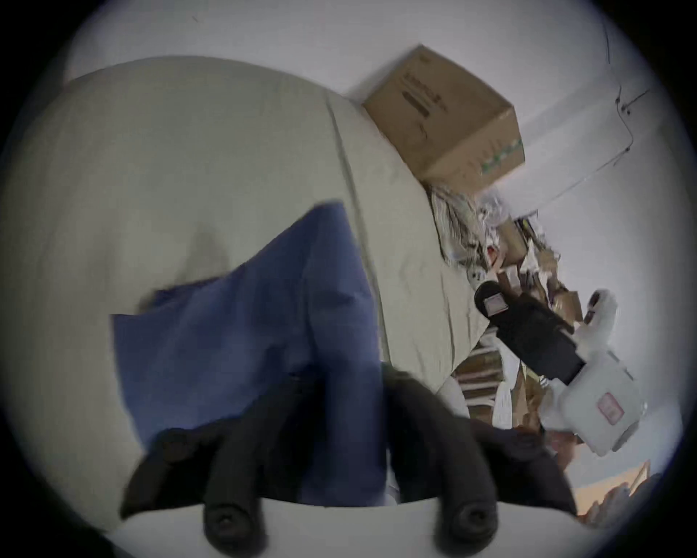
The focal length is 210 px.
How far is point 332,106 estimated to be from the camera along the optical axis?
57.6 centimetres

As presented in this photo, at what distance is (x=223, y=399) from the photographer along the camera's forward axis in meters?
0.129

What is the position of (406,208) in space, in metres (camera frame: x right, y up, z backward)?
(0.152, 0.190, -0.514)

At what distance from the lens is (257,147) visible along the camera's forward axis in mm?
287

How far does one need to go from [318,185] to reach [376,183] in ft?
0.634

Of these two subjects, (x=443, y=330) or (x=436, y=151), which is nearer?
(x=443, y=330)

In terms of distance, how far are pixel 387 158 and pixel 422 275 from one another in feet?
1.447

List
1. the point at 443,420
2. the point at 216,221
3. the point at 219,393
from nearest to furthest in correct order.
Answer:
the point at 443,420 → the point at 219,393 → the point at 216,221

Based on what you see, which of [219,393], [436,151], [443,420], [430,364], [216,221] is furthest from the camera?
[436,151]

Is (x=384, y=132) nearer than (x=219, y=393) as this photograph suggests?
No

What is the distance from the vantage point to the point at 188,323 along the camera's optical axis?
0.138 meters

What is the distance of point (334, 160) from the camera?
1.327ft

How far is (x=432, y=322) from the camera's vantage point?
1.247 feet

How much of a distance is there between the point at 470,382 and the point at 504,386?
1.345 ft

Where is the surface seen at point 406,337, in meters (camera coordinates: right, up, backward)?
(0.093, -0.093, -0.317)

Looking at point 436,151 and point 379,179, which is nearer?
point 379,179

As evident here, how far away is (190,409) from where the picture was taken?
10.9 cm

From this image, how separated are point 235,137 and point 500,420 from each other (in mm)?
1101

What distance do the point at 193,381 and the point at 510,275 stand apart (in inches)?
64.33

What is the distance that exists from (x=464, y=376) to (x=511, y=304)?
116.7cm

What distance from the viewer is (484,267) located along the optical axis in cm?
68.2

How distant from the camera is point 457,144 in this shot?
56.5cm

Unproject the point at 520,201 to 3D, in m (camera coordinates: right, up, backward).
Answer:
(2.211, 1.009, -1.932)
